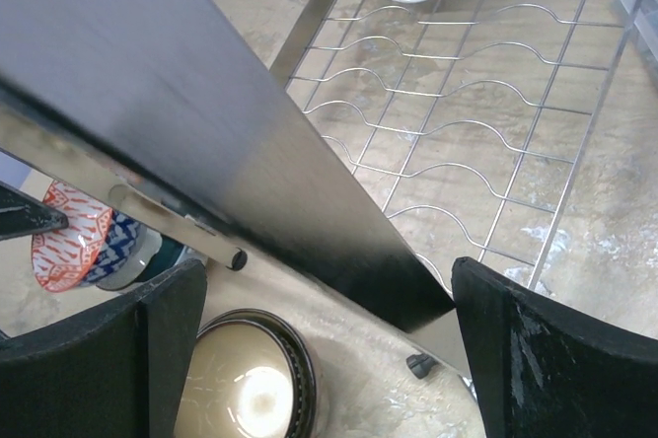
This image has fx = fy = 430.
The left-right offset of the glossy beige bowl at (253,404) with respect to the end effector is 0.063 meters left.
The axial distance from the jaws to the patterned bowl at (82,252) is 0.115 meters.
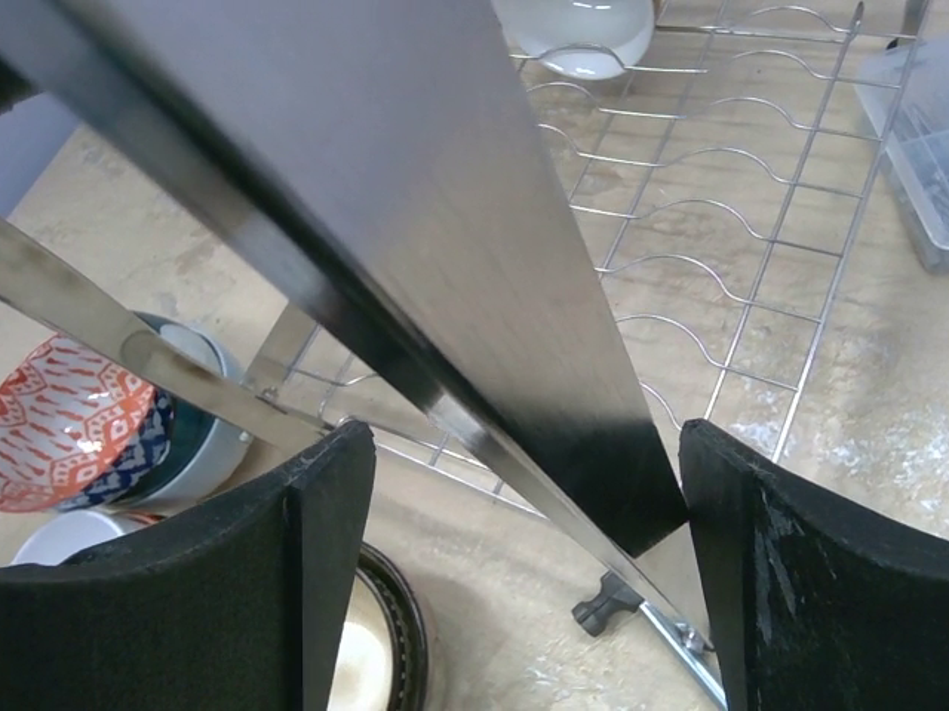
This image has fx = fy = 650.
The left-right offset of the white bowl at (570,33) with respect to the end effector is 0.027 meters right.
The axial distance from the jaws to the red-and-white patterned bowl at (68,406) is 0.141 meters.
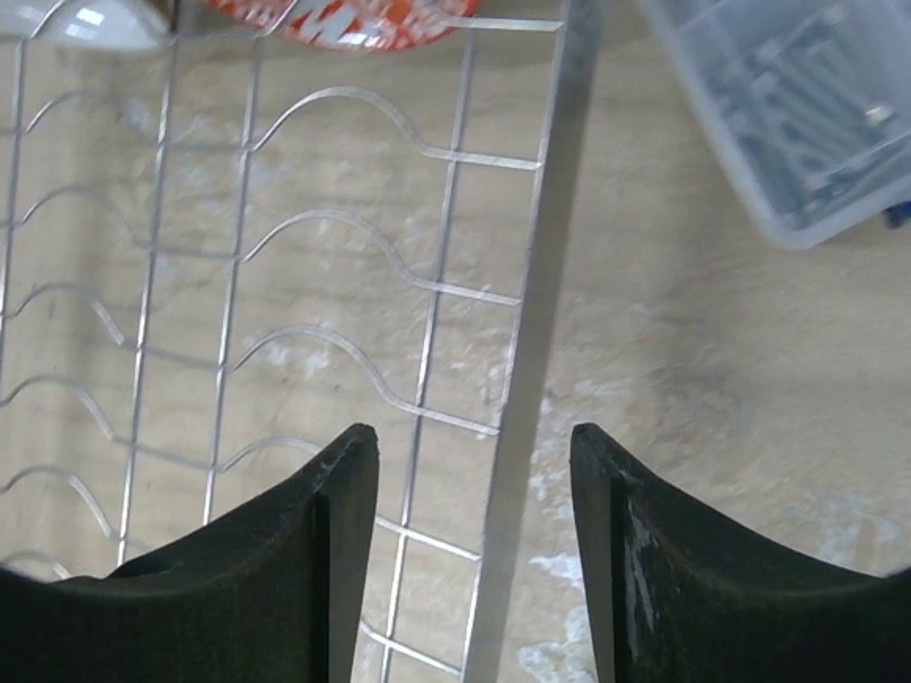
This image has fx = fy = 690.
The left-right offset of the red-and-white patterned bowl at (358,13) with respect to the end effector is 0.038 meters left.
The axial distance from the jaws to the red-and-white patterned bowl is 0.146 meters.
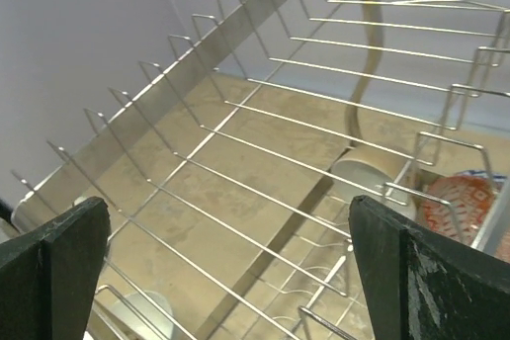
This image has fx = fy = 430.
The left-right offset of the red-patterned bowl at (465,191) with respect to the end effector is 0.267 meters right.
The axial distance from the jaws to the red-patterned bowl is 0.195 meters.
